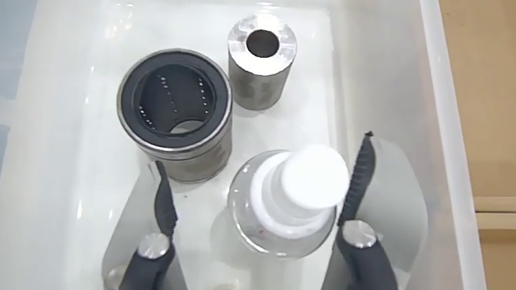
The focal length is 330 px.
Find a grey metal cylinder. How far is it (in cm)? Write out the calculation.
Pixel: (262, 47)
Endpoints: (228, 61), (293, 61)
Size in pixels = 293 - 228 = 65 px
Real size ~ 3.5 cm
Distance = focal length * real size / size in pixels = 330 * 3.5 / 65 = 17.8 cm
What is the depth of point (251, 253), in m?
0.200
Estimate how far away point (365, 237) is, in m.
0.086
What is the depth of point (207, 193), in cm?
20.6
